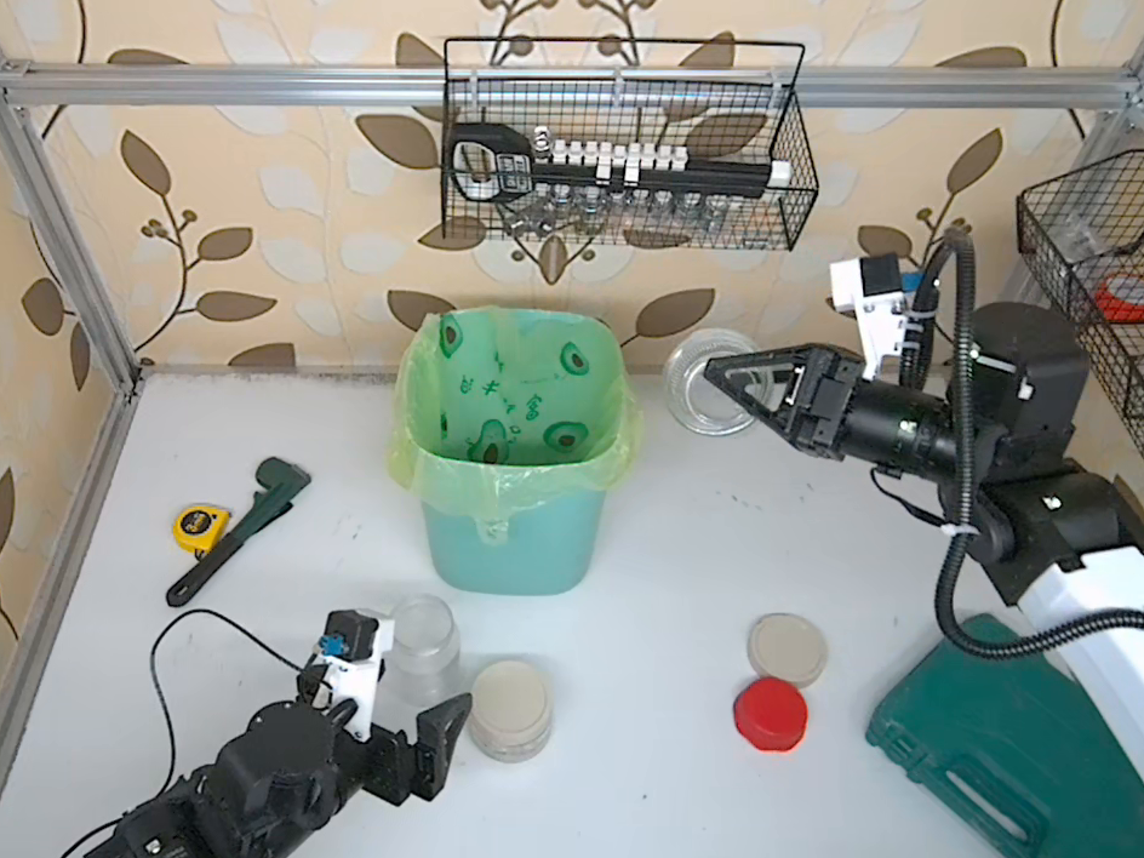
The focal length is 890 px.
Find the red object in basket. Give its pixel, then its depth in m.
(1128, 297), 0.817 m
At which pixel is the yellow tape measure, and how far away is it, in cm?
(198, 527), 103.5 cm
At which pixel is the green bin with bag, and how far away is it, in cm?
(514, 425), 104.3 cm
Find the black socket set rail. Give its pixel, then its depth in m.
(490, 161), 0.854 m
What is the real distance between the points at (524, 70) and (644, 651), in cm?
62.8
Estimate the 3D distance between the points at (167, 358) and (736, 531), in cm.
80.8
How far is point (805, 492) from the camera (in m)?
1.098
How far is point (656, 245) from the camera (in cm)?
113.7
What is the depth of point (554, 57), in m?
0.923
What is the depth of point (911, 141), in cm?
99.4
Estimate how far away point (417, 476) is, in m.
0.827
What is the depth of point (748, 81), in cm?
91.4
